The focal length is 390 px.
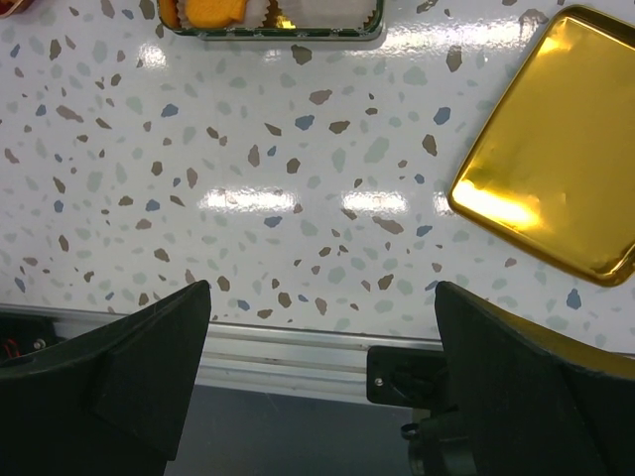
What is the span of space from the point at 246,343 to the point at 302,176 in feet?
0.685

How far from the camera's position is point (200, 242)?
1.379 ft

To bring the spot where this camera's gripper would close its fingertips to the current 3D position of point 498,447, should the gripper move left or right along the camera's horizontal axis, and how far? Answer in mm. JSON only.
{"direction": "right", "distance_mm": 44}

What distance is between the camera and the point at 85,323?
1.615ft

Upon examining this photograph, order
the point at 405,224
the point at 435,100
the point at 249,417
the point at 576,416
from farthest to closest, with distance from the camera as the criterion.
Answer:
the point at 249,417 → the point at 405,224 → the point at 435,100 → the point at 576,416

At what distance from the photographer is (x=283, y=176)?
378 mm

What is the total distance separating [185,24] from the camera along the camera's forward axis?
1.067ft

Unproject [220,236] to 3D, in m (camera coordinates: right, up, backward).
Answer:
(-0.111, 0.008, -0.413)

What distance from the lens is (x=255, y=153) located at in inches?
14.77

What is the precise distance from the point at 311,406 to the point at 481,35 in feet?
1.366

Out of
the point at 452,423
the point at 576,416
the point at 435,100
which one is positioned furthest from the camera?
the point at 435,100

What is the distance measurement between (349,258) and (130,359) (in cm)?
31.3

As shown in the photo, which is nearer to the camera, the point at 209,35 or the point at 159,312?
the point at 159,312

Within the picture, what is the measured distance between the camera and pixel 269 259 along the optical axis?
0.411m

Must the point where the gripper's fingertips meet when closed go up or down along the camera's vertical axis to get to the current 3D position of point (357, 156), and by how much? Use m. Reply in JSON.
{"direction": "up", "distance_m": 0.098}

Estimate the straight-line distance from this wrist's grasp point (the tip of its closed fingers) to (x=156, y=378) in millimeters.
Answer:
66

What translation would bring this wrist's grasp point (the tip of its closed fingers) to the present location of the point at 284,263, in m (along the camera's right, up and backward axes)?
(-0.042, -0.002, -0.260)

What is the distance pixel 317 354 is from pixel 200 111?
0.926 feet

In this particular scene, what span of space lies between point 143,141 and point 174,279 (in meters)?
0.153

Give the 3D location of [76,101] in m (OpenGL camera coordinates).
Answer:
(-0.253, 0.145, -0.392)

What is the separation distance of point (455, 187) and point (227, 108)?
22.2cm

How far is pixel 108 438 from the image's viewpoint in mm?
80

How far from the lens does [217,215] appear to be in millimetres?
405

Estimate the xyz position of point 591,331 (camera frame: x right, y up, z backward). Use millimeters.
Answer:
(256, -84, -371)

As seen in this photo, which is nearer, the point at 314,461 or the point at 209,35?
the point at 209,35

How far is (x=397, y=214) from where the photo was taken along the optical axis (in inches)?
14.54

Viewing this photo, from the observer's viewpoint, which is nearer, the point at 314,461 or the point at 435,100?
the point at 435,100
